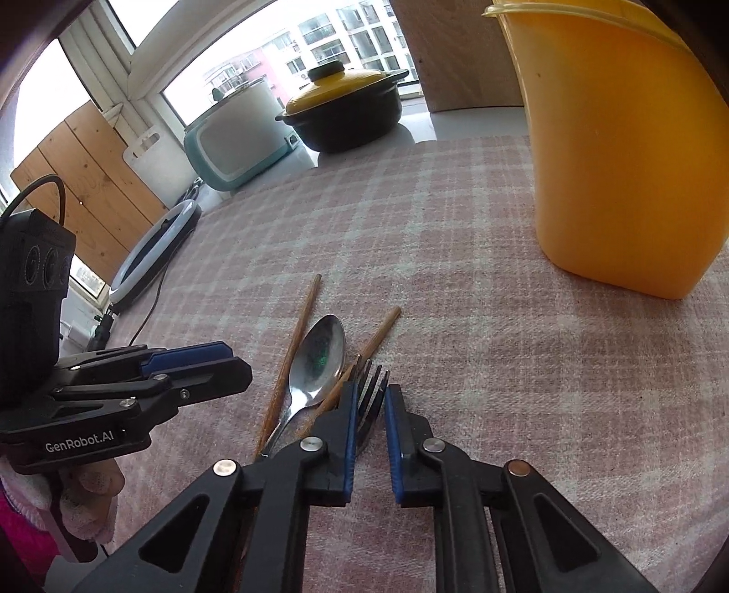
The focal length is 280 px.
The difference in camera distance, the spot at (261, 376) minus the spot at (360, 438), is 0.04 m.
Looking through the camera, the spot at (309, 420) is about 0.14 m away.
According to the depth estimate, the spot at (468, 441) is 0.11 m from the camera.
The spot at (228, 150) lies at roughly 0.34 m from the camera.
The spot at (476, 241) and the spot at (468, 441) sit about 0.12 m from each other.
